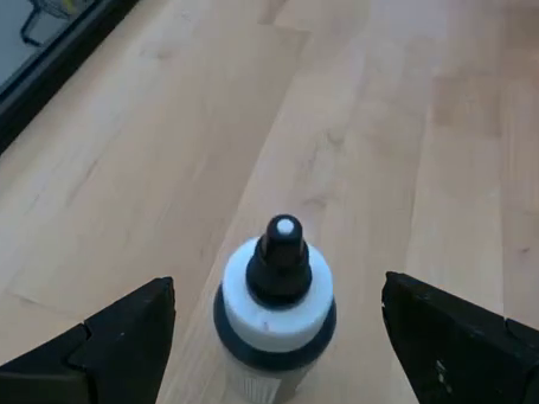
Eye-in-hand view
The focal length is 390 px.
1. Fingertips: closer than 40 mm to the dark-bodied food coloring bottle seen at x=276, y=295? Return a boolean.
True
